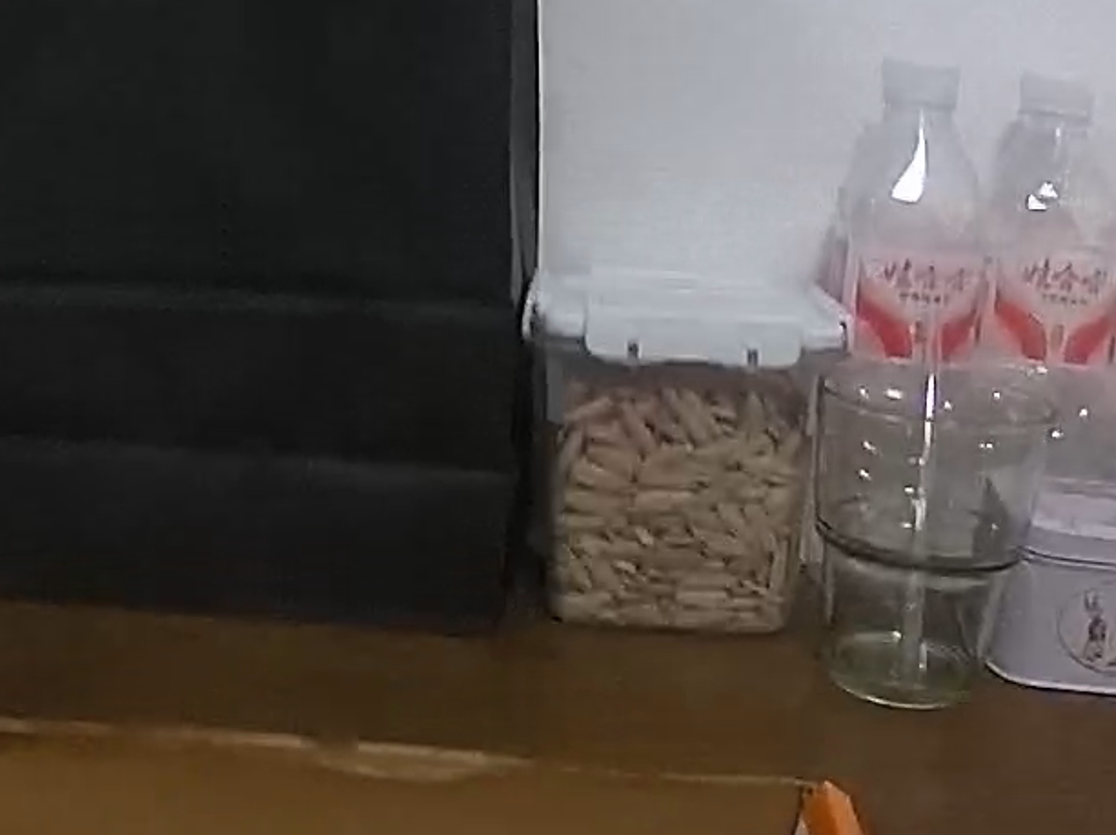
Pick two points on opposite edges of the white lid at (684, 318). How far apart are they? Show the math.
Physical span ≈ 11.7 cm
Endpoints: (530, 313), (844, 325)
Span in pixels = √((844 − 530)² + (325 − 313)²) = 314 px
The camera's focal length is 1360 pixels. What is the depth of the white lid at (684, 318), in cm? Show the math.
Distance = focal length × physical span / span in pixels = 1360 × 11.7 / 314 = 50.7 cm
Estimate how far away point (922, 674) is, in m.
0.462
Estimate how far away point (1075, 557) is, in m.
0.455
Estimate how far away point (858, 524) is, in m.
0.470
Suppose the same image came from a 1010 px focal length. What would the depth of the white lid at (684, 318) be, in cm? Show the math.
Distance = focal length × physical span / span in pixels = 1010 × 11.7 / 314 = 37.6 cm
